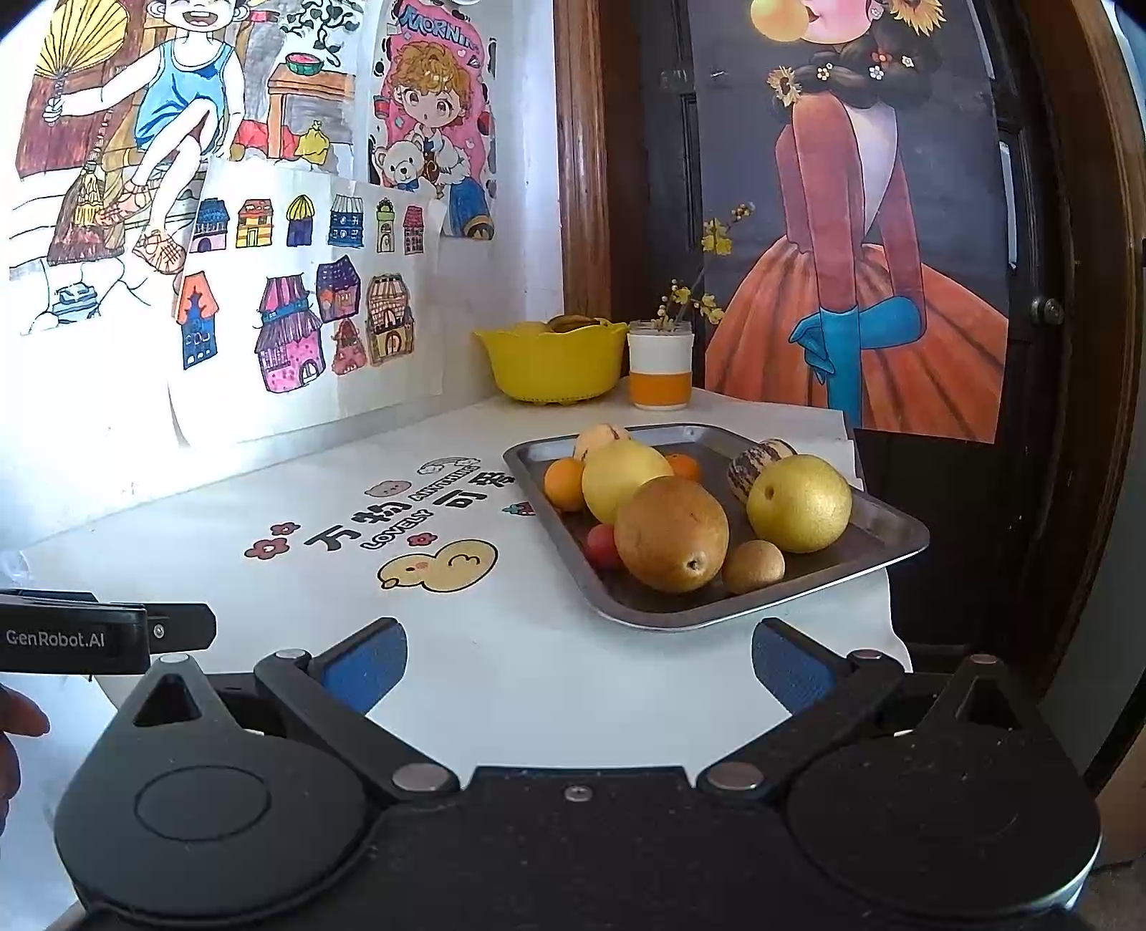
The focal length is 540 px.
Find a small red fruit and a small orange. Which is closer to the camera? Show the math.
Small red fruit: at (600, 546), depth ≈ 26.9 cm
Small orange: at (564, 484), depth ≈ 34.1 cm
Depths: 26.9 < 34.1
Answer: small red fruit
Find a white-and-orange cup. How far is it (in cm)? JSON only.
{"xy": [660, 366], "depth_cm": 62.5}
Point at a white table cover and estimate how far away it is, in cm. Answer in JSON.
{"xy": [502, 688], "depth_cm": 19.1}
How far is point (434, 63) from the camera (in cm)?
51.6
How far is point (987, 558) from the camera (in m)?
0.860
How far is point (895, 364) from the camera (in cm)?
82.8
